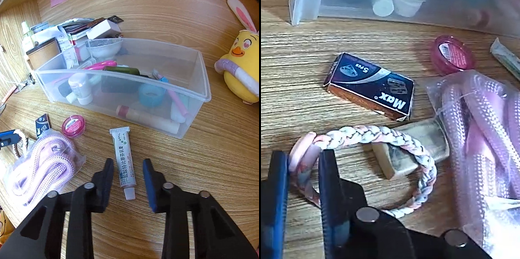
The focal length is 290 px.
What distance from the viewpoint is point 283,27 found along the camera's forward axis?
0.542 ft

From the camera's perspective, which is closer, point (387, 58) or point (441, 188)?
point (441, 188)

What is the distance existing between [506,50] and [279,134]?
203 mm

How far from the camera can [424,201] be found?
144 mm

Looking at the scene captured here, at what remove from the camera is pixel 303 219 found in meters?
0.119

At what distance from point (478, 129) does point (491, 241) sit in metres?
0.061

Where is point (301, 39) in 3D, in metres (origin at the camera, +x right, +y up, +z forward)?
(-0.054, 0.056, 0.166)

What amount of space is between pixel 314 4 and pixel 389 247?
0.151 metres

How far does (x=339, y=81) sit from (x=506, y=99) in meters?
0.108

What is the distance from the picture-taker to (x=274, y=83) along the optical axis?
144 mm

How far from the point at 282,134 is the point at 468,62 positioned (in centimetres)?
14.0

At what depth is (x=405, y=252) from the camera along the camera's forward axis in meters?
0.071

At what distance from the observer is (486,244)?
0.393 feet

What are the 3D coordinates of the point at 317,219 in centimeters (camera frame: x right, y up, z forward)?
(-3.0, -4.1, 12.1)

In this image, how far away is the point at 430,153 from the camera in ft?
0.486

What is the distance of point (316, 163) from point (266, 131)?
30mm

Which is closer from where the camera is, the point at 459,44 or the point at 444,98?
the point at 444,98

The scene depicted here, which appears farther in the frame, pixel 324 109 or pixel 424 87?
pixel 424 87

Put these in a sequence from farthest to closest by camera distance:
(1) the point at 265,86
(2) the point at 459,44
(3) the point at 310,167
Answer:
(2) the point at 459,44 → (1) the point at 265,86 → (3) the point at 310,167

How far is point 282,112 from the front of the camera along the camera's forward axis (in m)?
0.138

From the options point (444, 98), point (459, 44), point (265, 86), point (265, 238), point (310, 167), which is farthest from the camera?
point (459, 44)

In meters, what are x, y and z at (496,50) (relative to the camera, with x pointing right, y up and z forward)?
(0.095, 0.063, 0.233)

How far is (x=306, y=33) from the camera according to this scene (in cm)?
17.1
